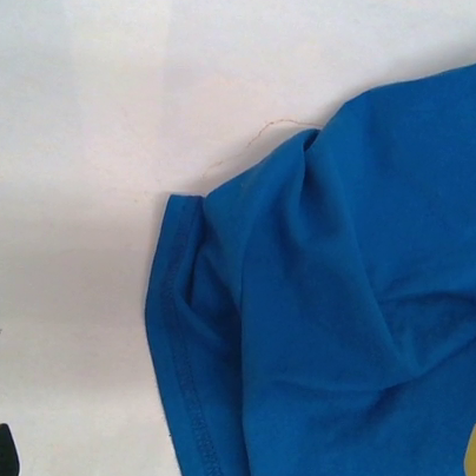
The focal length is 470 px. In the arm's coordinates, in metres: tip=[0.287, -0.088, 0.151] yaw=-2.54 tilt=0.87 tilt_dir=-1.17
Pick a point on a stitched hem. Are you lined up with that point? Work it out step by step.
Stitched hem: at (174, 381)
Going straight down, the gripper lands at: (174, 458)
Gap right in the picture ≈ -0.001 m
Gap up in the picture ≈ 0.035 m
Picture right, in the arm's axes = (cos(yaw), sin(yaw)) = (cos(-2.54), sin(-2.54)) = (-0.824, -0.566)
Picture up, in the arm's axes = (-sin(yaw), cos(yaw)) = (0.566, -0.824)
Move = gap right × picture right + gap up × picture up = -0.001 × (-0.824, -0.566) + 0.035 × (0.566, -0.824) = (0.021, -0.028) m
New position = tip + move = (0.287, -0.088) + (0.021, -0.028) = (0.308, -0.116) m
Length of the move = √(0.021² + (-0.028)²) = 0.035 m
Lined up (within 0.02 m)? 0.035 ≥ 0.02, so no
